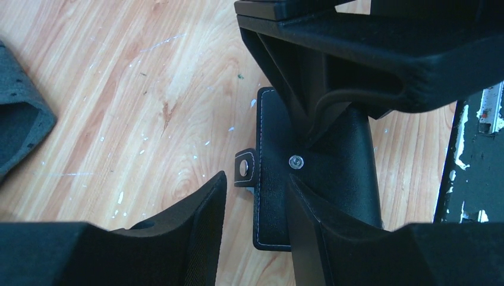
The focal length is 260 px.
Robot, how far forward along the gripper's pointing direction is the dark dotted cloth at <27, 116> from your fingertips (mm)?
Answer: Approx. 81 millimetres.
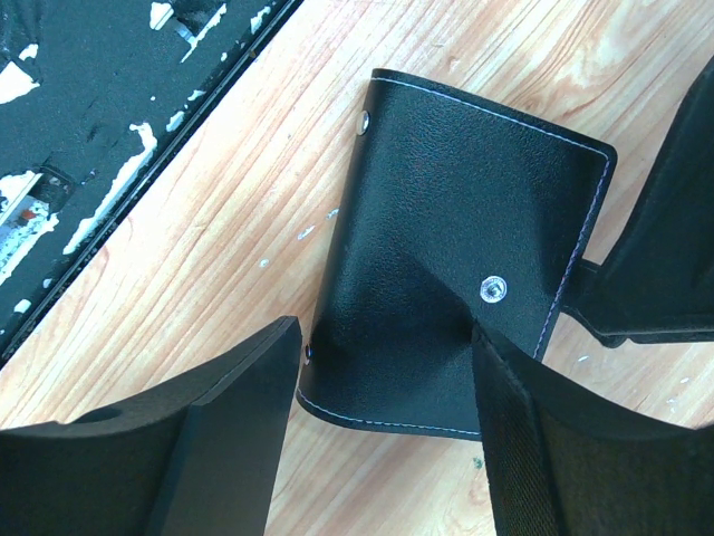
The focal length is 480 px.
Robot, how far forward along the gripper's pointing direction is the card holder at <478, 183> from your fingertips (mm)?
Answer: Approx. 26 millimetres.
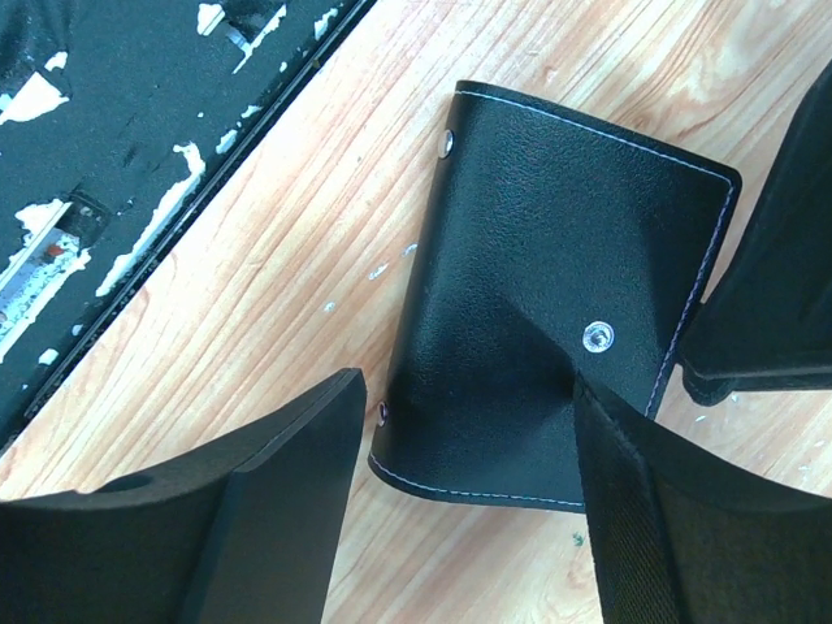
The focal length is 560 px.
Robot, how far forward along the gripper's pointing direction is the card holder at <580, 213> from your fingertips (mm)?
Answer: Approx. 26 millimetres.
